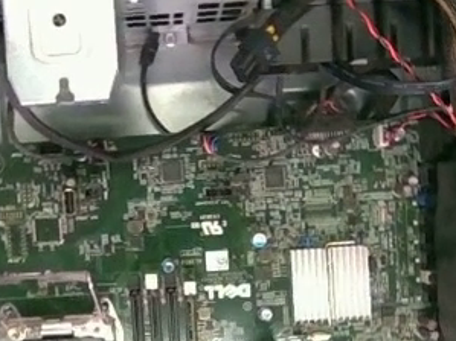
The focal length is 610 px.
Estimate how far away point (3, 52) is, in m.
0.276
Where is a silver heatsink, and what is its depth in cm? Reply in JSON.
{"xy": [328, 276], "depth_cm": 34.3}
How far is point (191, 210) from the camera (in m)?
0.348
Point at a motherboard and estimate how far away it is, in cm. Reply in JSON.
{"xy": [264, 242], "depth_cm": 34.7}
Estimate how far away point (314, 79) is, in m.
0.344
